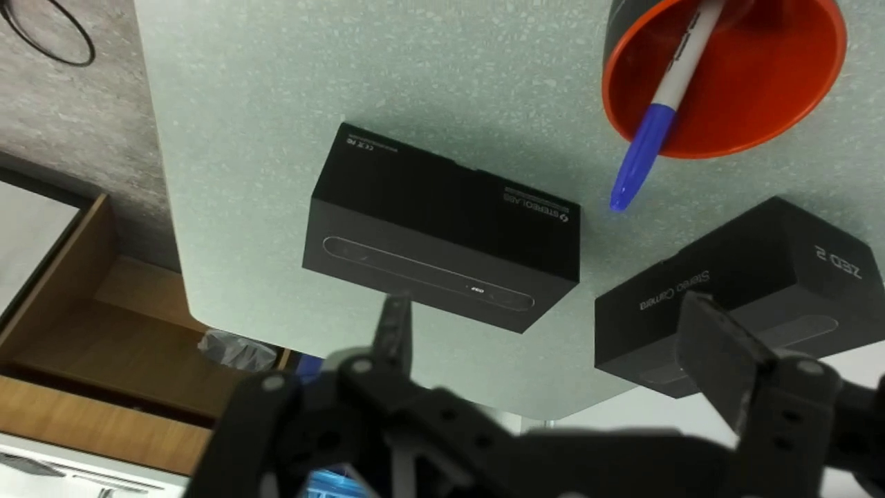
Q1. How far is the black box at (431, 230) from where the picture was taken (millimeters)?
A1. 359 millimeters.

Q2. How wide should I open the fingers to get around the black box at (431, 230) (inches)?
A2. 4.7 inches or so.

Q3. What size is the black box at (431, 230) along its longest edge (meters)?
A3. Somewhere around 0.201 meters.

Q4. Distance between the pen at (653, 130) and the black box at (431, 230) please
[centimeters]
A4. Roughly 16.9 centimeters in a straight line.

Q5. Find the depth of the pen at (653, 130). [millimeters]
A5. The camera is 231 millimeters from the pen at (653, 130).

